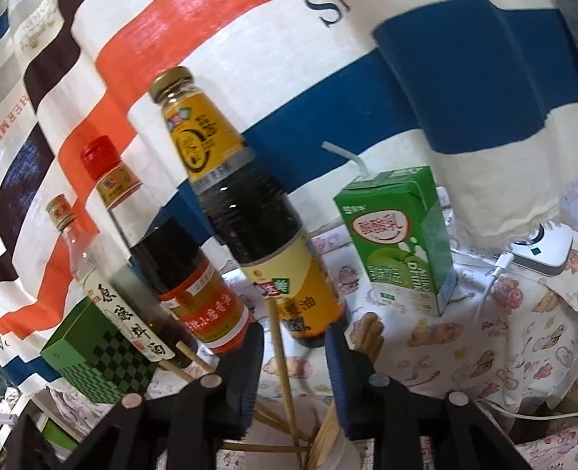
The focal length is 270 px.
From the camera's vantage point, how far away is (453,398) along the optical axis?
0.190 ft

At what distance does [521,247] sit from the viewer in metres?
0.16

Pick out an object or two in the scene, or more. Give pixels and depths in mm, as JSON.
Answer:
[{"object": "green drink carton", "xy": [401, 241], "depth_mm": 167}]

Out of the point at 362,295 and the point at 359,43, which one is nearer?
the point at 359,43

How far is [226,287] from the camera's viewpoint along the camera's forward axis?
255 millimetres

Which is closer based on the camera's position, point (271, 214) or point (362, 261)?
point (271, 214)

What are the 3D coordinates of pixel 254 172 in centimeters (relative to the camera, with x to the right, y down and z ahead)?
(-2.2, -4.1, 16.8)

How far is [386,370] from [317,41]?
0.26 m

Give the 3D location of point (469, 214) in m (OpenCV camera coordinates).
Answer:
(0.087, -0.012, 0.108)

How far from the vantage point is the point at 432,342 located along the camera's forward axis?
0.18 meters

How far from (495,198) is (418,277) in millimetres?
91

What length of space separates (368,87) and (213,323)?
23.8cm

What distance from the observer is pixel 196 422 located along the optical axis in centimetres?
5.7

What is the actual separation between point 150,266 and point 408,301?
224 millimetres

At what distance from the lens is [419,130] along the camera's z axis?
0.17m

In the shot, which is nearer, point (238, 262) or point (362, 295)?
point (238, 262)

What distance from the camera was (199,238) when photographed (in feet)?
0.82

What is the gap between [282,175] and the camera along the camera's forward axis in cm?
21.2
